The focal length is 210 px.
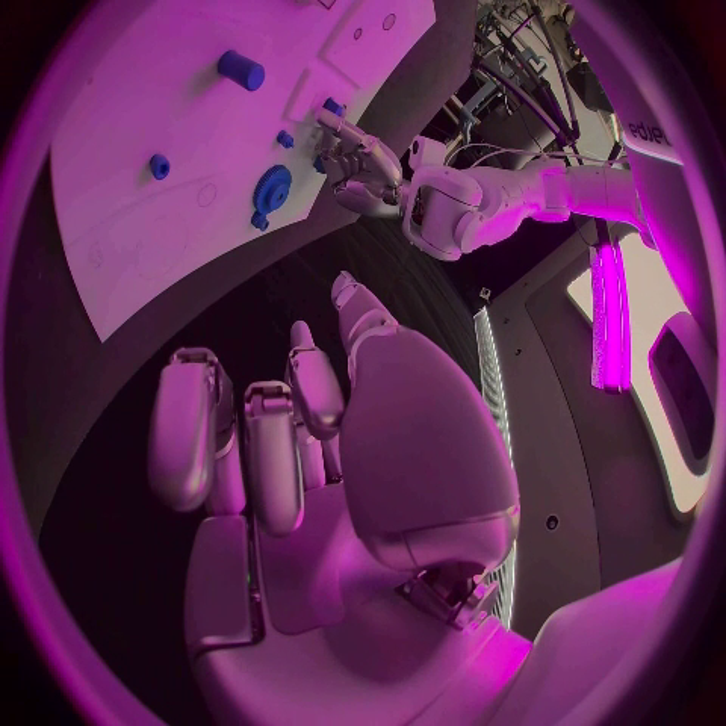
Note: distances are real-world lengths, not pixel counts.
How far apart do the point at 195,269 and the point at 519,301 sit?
280.2 cm

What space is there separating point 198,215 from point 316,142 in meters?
0.184

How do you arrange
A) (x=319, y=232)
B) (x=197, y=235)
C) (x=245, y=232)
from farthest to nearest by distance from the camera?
(x=319, y=232)
(x=245, y=232)
(x=197, y=235)

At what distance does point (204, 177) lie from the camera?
127 mm

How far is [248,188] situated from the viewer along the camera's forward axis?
0.626 ft

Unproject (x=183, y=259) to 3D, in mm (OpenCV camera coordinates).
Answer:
(-198, -95, 169)

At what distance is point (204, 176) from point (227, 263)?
6.14 inches

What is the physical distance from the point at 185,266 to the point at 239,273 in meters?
0.146

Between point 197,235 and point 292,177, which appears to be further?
point 292,177

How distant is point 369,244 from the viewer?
130.7 cm

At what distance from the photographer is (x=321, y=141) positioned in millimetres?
225

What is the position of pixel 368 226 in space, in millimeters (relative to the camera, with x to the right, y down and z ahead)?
(80, -839, 1422)

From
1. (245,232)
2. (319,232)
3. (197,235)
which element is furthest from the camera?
(319,232)

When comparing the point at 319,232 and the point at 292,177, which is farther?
the point at 319,232

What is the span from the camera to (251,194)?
203 mm

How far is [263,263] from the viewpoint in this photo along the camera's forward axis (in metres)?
0.378

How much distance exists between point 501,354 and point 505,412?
0.602m

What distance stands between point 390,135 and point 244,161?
1.317ft

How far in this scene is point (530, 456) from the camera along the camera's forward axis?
105.5cm

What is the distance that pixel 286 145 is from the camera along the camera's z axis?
0.565 feet

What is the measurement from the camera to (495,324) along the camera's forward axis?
2087 millimetres

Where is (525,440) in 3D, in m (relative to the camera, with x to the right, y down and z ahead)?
(1.219, 0.454, 1.140)
